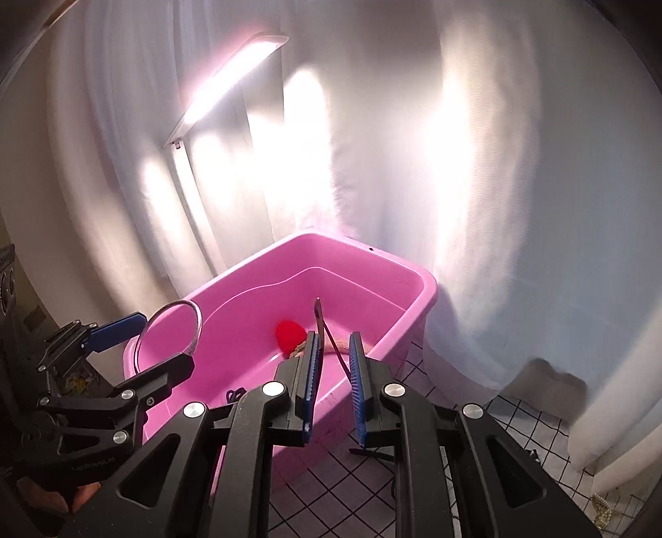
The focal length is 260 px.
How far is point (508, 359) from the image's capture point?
234mm

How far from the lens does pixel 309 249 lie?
1.371ft

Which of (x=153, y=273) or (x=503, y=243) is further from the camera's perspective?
(x=153, y=273)

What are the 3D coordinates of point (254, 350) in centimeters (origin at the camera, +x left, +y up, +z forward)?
(13.6, -11.9, 41.8)

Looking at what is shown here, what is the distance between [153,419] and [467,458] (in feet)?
0.945

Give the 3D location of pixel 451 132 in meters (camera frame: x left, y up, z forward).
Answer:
(-0.107, 0.135, 0.182)

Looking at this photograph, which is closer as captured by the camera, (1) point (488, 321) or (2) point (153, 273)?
(1) point (488, 321)

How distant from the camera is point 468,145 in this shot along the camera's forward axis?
0.160m

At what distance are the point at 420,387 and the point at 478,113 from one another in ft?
1.203

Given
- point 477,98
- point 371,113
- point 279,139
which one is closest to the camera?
point 477,98

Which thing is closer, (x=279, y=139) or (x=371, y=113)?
(x=371, y=113)

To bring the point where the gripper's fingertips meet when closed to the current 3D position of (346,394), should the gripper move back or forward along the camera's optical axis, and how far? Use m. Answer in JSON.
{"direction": "forward", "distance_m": 0.055}

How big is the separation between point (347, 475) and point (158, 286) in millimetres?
551

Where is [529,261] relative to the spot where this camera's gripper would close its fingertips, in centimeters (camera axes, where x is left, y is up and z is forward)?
(-15.9, 5.3, 3.2)

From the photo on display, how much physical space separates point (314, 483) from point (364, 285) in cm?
29.6

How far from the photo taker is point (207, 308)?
1.107ft

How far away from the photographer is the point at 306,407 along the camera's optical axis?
0.242 ft

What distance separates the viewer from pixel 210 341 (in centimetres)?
35.4

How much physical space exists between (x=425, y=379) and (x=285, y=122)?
1.470ft

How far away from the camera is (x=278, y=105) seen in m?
0.325

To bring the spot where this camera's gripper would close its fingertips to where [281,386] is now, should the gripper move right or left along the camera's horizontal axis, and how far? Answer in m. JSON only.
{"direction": "left", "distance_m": 0.018}

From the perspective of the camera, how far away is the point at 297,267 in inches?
16.72

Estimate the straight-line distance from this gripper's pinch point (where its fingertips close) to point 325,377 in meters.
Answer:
0.297

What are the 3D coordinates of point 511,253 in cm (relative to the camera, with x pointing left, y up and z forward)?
(-14.4, 2.3, 16.8)

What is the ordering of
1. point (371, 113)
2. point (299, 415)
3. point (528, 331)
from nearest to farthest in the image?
1. point (299, 415)
2. point (528, 331)
3. point (371, 113)

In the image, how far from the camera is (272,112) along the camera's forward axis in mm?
336

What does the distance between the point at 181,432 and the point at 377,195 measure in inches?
13.74
